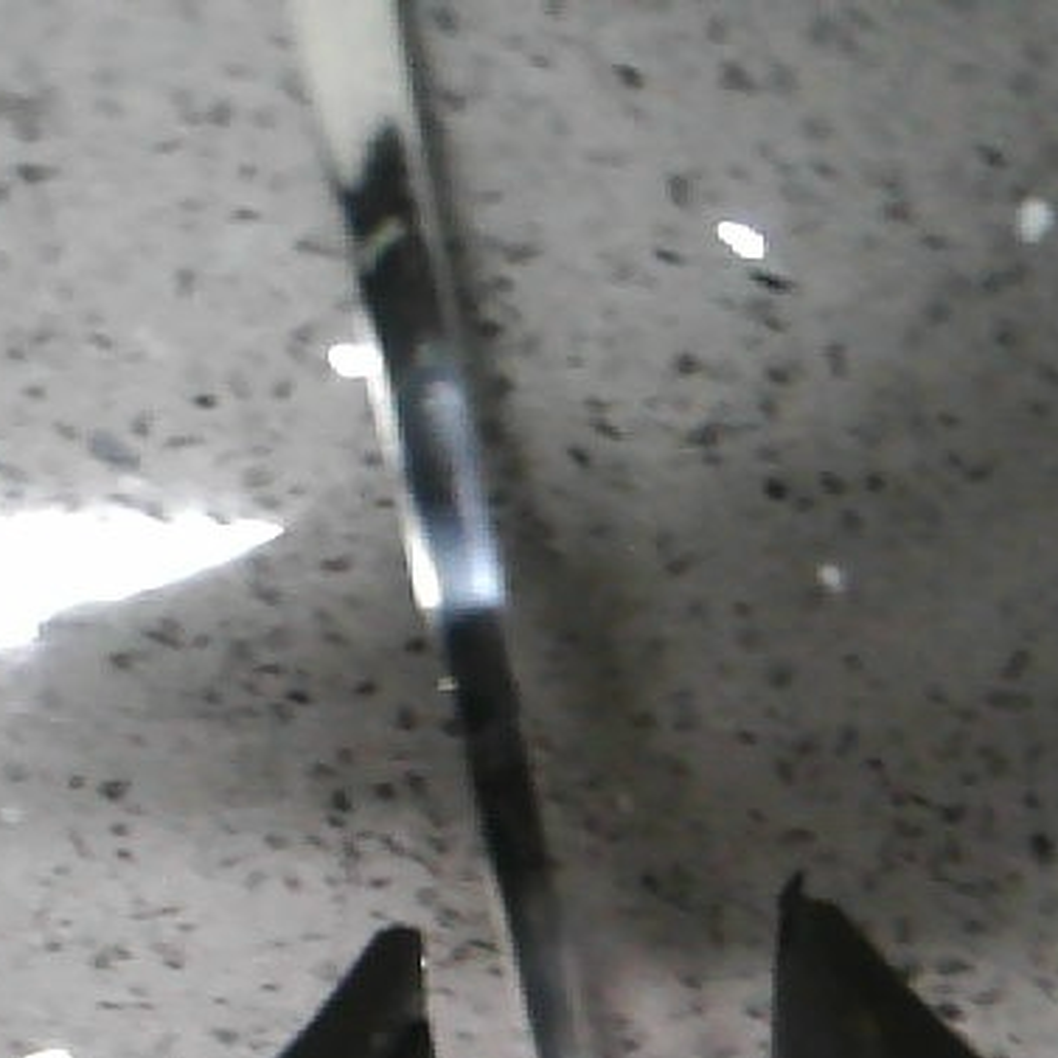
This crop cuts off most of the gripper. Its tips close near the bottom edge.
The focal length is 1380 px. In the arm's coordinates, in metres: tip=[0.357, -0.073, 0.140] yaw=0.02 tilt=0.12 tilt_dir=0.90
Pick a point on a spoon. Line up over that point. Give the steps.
Spoon: at (355, 49)
Spot straight below the gripper: (591, 877)
Gap right in the picture: about -0.017 m
Gap up in the picture: about 0.079 m
Picture right, in the arm's axes = (cos(yaw), sin(yaw)) = (cos(0.02), sin(0.02)) = (1.000, 0.020)
Picture up, in the arm's axes = (-sin(yaw), cos(yaw)) = (-0.020, 1.000)
Move = gap right * picture right + gap up * picture up = -0.017 * (1.000, 0.020) + 0.079 * (-0.020, 1.000) = (-0.019, 0.079) m
Goal = tip + move = (0.357, -0.073) + (-0.019, 0.079) = (0.338, 0.006) m
Distance to move = sqrt((-0.019)^2 + 0.079^2) = 0.081 m
Lined up to begin with (within 0.02 m)? 0.081 >= 0.02, so no
